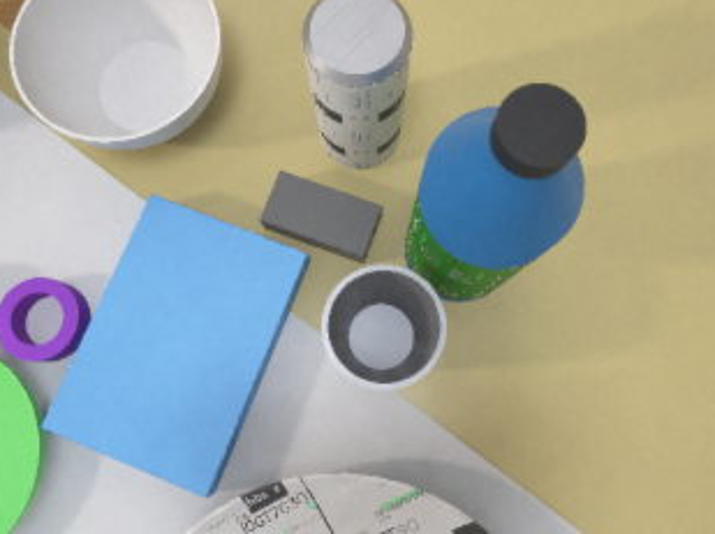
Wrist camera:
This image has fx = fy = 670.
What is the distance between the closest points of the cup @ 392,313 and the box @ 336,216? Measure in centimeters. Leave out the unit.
2.2
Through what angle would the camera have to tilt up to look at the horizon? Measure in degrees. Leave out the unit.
80
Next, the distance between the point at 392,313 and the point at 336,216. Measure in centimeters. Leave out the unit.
6.9
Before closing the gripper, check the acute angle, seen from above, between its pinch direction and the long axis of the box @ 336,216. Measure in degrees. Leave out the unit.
19
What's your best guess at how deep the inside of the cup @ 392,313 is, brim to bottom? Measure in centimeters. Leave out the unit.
7.7
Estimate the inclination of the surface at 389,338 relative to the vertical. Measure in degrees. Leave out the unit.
90
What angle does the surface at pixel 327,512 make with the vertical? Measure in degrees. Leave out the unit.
64
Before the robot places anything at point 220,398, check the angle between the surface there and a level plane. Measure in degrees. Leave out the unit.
0
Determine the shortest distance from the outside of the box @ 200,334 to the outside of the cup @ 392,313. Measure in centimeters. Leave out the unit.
3.3
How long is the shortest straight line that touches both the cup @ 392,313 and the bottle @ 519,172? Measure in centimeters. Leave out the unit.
1.0
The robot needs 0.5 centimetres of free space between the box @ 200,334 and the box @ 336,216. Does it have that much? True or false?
true
